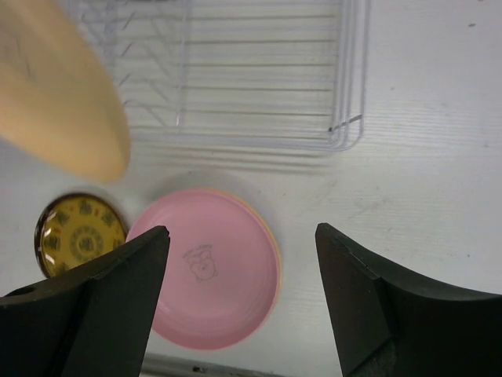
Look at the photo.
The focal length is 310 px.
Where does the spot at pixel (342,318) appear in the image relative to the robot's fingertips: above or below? Below.
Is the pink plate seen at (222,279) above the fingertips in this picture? No.
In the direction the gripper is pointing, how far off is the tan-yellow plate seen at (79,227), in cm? 16.4 cm.
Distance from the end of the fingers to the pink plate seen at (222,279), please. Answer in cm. 24.9 cm.
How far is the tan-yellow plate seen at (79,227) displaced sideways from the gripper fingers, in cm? Left 24.2 cm.
